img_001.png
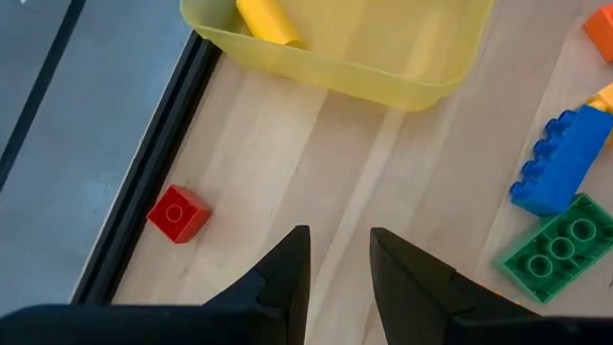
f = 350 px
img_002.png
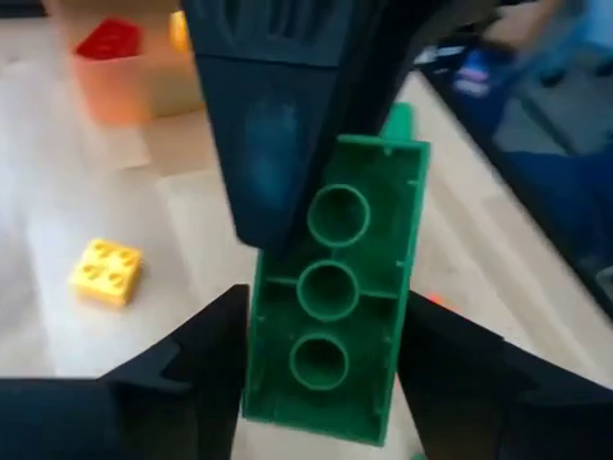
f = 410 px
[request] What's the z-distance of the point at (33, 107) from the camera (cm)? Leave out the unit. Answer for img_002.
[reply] 31.1
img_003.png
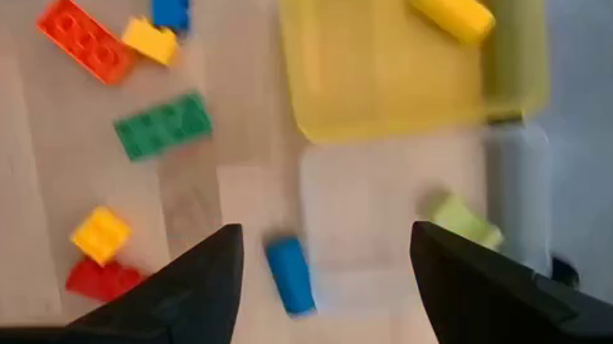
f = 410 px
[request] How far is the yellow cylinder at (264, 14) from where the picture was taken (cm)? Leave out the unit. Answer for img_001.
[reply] 25.4
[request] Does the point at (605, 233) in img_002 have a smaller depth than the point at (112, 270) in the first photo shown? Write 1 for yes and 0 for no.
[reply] 0
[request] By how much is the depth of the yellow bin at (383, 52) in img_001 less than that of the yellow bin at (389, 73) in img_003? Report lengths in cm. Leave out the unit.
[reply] 8.4
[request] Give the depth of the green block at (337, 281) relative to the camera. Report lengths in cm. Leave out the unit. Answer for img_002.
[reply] 9.2
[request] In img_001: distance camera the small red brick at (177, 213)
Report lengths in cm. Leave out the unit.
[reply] 25.4
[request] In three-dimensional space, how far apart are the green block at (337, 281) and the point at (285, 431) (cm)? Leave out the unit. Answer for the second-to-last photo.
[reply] 19.3
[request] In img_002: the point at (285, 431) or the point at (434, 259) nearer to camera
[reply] point at (285, 431)
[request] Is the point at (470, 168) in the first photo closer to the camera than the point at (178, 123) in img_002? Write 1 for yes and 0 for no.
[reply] 1
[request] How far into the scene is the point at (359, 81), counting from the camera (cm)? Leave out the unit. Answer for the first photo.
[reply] 22.4
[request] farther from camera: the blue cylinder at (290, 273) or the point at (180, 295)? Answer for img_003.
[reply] blue cylinder at (290, 273)
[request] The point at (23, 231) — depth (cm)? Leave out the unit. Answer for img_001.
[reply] 128.6
